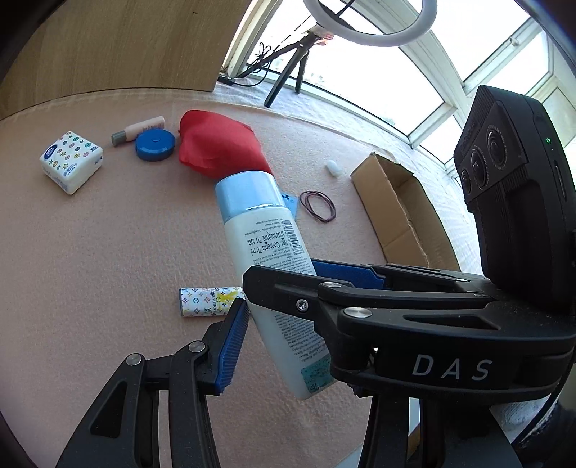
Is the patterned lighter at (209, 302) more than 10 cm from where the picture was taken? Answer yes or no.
Yes
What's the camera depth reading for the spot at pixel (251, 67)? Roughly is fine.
36 cm
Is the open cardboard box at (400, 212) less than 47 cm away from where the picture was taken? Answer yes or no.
Yes
